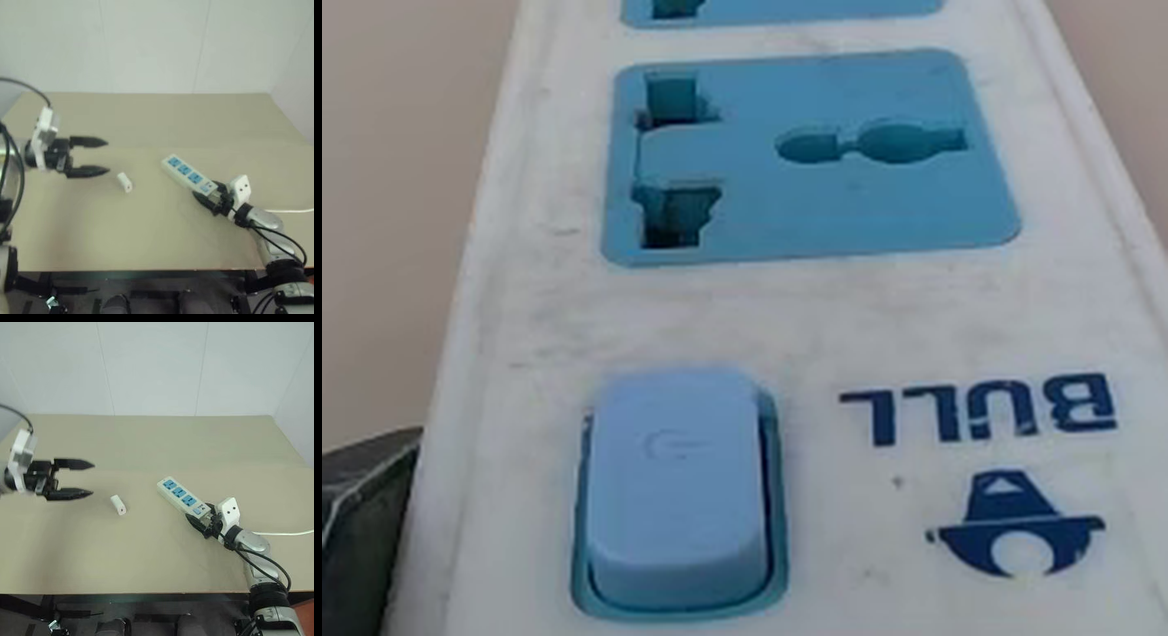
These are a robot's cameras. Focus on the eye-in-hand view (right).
> How far into the scene is the power strip at (x=822, y=273), counting from the camera?
(A) 3.7 in
(B) 5.2 in
(A) 3.7 in
> From where this photo was taken, how far away is point (x=592, y=270)?
(A) 1.9 in
(B) 3.8 in
(C) 7.6 in
(D) 0.9 in
(B) 3.8 in
> How much is the distance from point (x=592, y=270) to the power strip at (x=822, y=273) in inches?
0.7 in
> Which is farther out, point (x=355, y=621) or point (x=1012, y=148)?
(A) point (x=1012, y=148)
(B) point (x=355, y=621)
(A) point (x=1012, y=148)
> Guess how far point (x=1100, y=181) is from the lens.
(A) 4.1 in
(B) 2.7 in
(A) 4.1 in
> How far from the camera would you say point (x=1031, y=359) is?
(A) 3.4 in
(B) 1.6 in
(A) 3.4 in
> Now find how far point (x=1031, y=359) is from point (x=1012, y=148).
(A) 4.2 in
(B) 2.7 in
(C) 1.1 in
(D) 1.7 in
(C) 1.1 in
